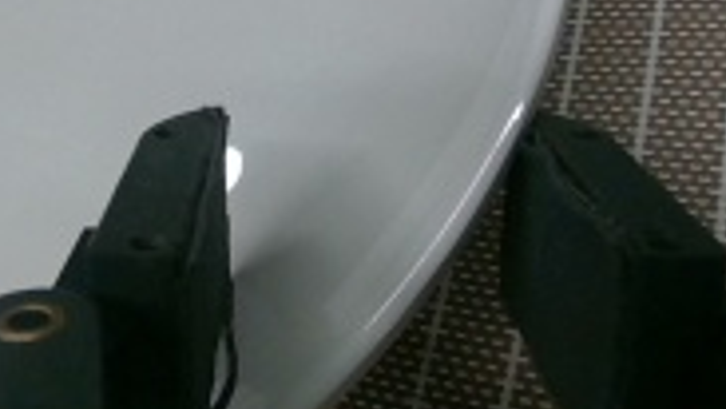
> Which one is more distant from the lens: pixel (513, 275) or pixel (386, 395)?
Pixel (386, 395).
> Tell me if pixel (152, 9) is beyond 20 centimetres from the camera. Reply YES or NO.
NO.
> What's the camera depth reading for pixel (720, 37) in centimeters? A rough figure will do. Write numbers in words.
Fifteen centimetres.
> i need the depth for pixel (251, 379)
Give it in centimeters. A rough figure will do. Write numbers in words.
Nine centimetres.
